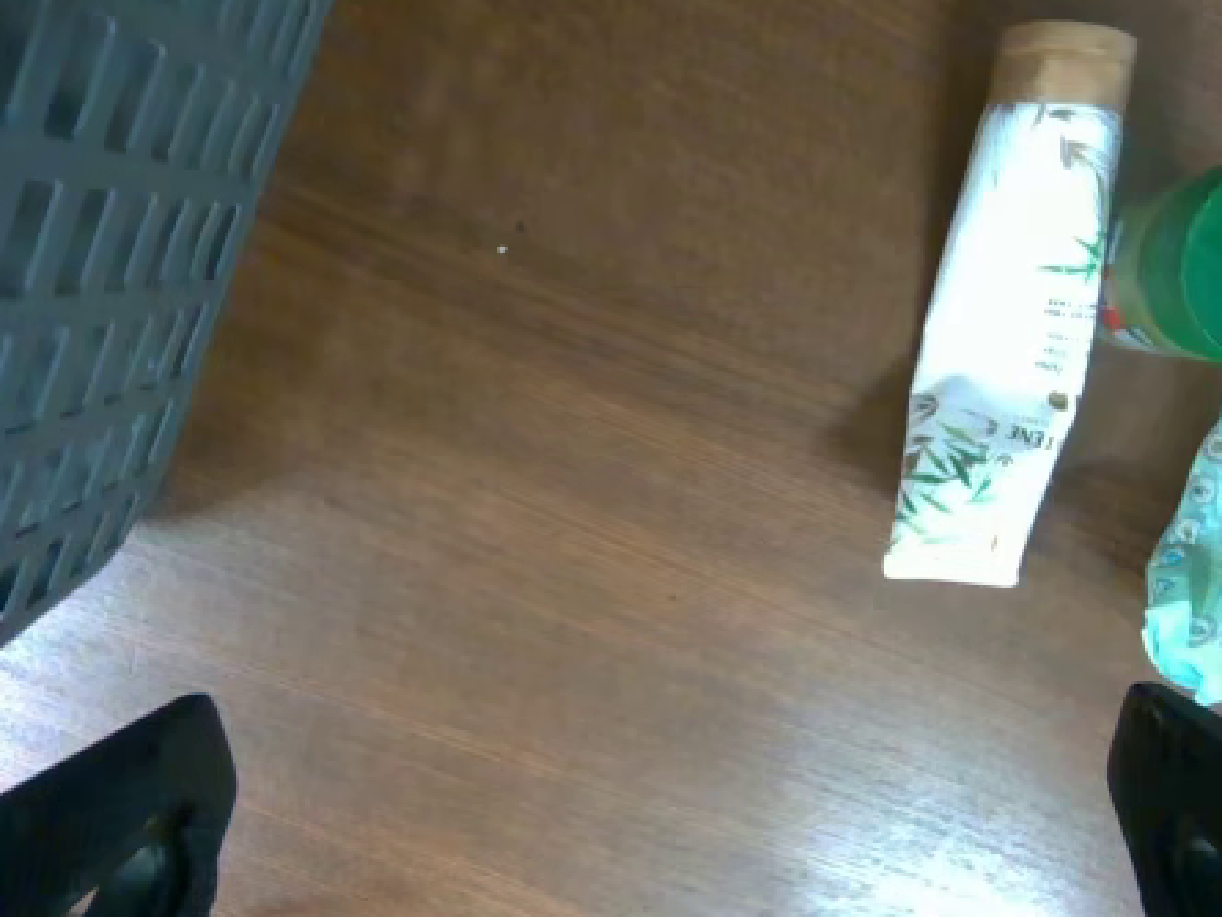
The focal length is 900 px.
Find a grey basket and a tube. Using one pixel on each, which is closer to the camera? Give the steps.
Grey basket: at (50, 70), depth ~ 17.1 cm
Tube: at (1009, 339), depth ~ 32.3 cm
Depths: 17.1 < 32.3
Answer: grey basket
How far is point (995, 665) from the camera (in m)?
0.388
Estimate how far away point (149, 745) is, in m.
0.081
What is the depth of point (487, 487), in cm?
36.8
